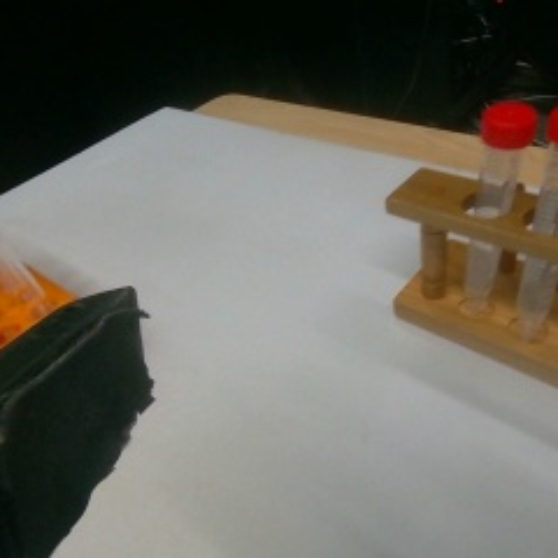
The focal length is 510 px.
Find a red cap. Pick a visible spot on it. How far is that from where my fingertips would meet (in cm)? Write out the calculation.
Where the fingertips would meet: at (376, 307), depth ≈ 11.2 cm
Red cap: at (510, 119), depth ≈ 19.7 cm
Ahead = object depth - fingertip depth = 19.7 - 11.2 = 8.5 cm
Right of the fingertips ≈ 5.9 cm
Down from the fingertips ≈ -6.8 cm
Distance = sqrt(ahead^2 + right^2 + down^2) = sqrt(8.5^2 + 5.9^2 + (-6.8)^2) = 12.4 cm
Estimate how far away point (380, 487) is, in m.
0.229
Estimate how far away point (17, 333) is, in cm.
27.9
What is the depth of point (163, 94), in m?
1.362
